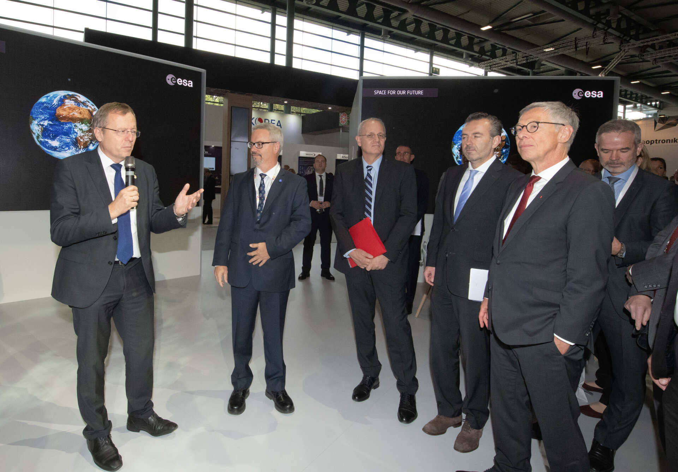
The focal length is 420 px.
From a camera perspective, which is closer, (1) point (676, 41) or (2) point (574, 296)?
(2) point (574, 296)

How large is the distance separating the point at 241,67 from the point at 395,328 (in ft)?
26.4

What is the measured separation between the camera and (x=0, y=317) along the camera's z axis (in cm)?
419

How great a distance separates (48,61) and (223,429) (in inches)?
176

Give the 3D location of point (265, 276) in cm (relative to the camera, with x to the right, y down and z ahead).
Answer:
(-46, 25, 262)

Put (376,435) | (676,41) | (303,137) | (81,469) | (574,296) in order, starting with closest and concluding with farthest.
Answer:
1. (574,296)
2. (81,469)
3. (376,435)
4. (676,41)
5. (303,137)

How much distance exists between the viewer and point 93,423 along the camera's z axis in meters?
2.12

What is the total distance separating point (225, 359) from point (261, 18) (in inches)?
614

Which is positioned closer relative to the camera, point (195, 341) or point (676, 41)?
point (195, 341)

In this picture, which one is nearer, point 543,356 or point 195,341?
point 543,356

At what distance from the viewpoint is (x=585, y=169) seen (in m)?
4.35

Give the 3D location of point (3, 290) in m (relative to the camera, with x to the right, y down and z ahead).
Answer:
(-3.66, 0.59, 4.63)

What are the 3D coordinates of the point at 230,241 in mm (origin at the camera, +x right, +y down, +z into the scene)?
(-689, 36, 2686)

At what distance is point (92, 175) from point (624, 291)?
2.72 metres

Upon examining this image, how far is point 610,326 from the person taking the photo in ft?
7.23

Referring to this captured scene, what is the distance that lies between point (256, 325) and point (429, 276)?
7.52 ft

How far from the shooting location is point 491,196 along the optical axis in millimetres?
2232

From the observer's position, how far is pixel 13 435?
234 centimetres

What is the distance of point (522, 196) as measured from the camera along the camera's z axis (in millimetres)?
1844

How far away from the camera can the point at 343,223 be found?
112 inches

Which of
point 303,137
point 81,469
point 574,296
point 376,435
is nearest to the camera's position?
point 574,296

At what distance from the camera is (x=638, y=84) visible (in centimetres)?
2017

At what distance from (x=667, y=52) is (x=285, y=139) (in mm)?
14401
